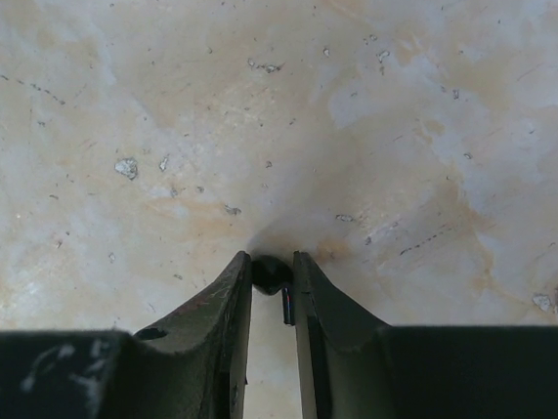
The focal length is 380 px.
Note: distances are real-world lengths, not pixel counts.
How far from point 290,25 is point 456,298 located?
120mm

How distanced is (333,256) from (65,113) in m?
0.115

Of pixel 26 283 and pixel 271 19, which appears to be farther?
pixel 26 283

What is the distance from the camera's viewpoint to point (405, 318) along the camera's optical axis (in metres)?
0.155

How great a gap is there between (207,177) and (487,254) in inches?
4.36

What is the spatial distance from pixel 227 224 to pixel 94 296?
0.225 ft

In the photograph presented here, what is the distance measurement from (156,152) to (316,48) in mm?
69

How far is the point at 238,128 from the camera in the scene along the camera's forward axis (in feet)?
0.457

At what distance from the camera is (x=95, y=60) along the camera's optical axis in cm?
13.7

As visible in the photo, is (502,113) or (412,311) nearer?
(502,113)

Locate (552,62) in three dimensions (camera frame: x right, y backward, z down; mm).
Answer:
(91, -124, -49)

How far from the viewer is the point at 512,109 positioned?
0.129 meters

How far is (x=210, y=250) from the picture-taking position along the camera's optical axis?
15.4 cm

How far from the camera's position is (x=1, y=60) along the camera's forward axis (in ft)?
0.457

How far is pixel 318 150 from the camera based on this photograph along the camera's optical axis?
0.456 ft

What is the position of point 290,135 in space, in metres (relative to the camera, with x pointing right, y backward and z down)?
(0.004, -0.138, -0.027)

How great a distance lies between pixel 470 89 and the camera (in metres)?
0.129

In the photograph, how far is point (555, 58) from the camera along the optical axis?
124mm

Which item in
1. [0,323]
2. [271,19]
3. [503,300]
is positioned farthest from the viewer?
[0,323]

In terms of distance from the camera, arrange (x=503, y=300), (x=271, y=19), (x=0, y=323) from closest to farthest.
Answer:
(x=271, y=19) → (x=503, y=300) → (x=0, y=323)

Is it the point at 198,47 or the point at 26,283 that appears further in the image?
the point at 26,283

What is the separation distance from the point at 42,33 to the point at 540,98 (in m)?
0.175

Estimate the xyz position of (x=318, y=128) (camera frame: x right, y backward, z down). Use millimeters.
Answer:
(14, -137, -29)
